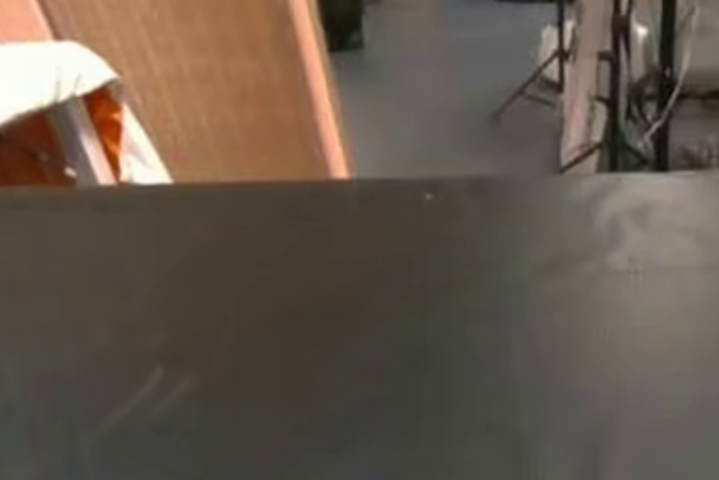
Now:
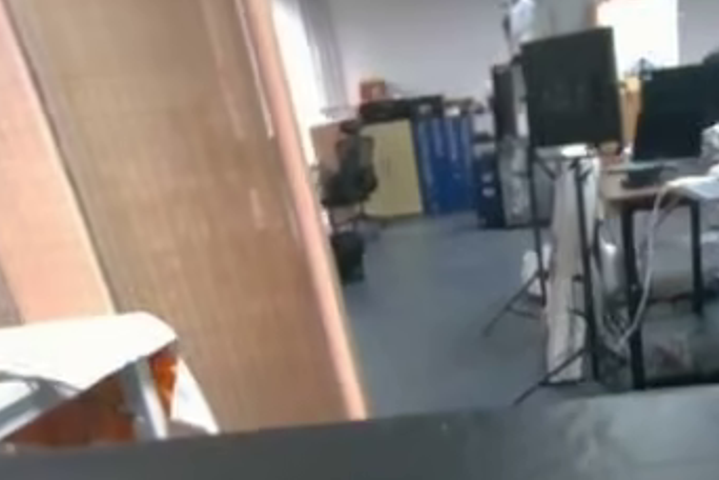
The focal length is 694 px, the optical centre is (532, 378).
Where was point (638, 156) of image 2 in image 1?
out of view
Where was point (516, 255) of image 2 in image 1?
[534, 32]
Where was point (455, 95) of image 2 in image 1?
out of view
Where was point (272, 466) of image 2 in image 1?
[193, 230]
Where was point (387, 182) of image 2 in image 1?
out of view
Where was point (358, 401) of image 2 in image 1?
[345, 178]
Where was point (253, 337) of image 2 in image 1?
[226, 95]
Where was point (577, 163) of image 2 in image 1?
out of view
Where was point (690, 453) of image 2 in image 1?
out of view
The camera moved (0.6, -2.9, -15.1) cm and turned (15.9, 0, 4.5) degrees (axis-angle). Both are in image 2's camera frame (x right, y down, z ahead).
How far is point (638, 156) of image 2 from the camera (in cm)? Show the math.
Match in image 1: out of view, so can't triangulate
Depth ≈ 315.1 cm
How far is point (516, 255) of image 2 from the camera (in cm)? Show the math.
Match in image 1: (534, 32)
Lens distortion: small
Corrected for the turn = (534, 32) rotated by (-15.9, 0, -4.5) degrees = (516, 249)
Shift in y = 249 − 255 = -6 px, too small to triangulate
Depth ≈ 520.1 cm
